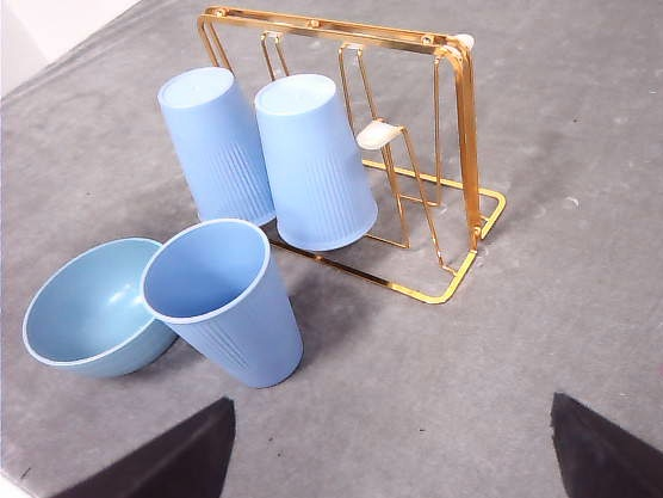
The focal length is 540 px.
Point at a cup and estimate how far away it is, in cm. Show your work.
Position in the image: (210, 283)
Opposite edges: (191, 227), (246, 384)
Size in the image = √((246 − 191)² + (384 − 227)²) = 166 px
Real size ≈ 11.5 cm
Depth = focal length × real size ÷ size in the image = 540 × 11.5 ÷ 166 = 37.4 cm
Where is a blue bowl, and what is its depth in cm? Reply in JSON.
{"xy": [88, 321], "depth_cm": 44.3}
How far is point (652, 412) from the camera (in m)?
0.33
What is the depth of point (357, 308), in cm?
42.4
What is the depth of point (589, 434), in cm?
10.0
